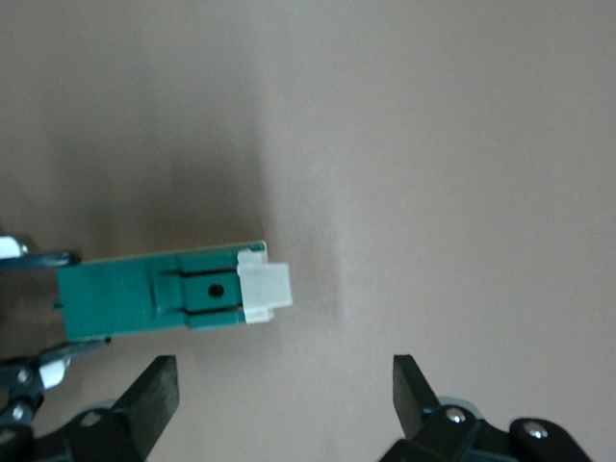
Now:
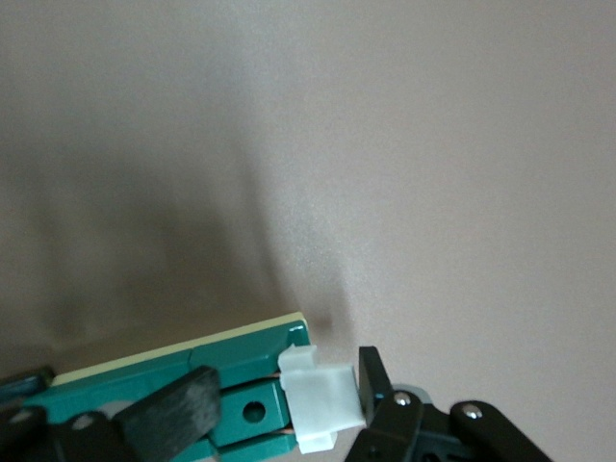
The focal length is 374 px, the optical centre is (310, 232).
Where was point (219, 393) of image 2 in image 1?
[192, 274]
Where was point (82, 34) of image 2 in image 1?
[128, 16]
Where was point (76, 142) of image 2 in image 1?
[115, 94]
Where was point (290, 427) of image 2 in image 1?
[241, 305]
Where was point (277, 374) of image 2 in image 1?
[236, 266]
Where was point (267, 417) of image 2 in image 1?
[224, 295]
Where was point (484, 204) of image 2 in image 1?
[421, 177]
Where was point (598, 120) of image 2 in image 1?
[524, 121]
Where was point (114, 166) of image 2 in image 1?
[140, 115]
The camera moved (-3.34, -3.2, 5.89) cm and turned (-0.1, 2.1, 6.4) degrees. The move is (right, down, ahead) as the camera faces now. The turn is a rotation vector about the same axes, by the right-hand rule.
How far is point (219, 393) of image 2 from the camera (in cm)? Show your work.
In image 1: (192, 274)
Lens distortion: small
Without the rotation = (192, 274) rotated by (0.1, -2.1, -6.4) degrees = (182, 288)
Parallax in y = 288 - 393 = -105 px
Pixels from centre = 288 - 232 = 56 px
Depth = (focal length × move down - pixels from centre × move ahead) / parallax = (374 × (-3.2) - 56 × 5.89) / (-105) = (-1196.8 - 329.84) / (-105) = -1526.64 / (-105) = 14.5 cm
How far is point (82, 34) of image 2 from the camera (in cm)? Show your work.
In image 1: (128, 16)
Lens distortion: small
Without the rotation = (128, 16) rotated by (0.1, -2.1, -6.4) degrees = (87, 34)
Parallax in x = 87 - 82 = 5 px, too small to triangulate
Estimated depth ≈ 17.2 cm
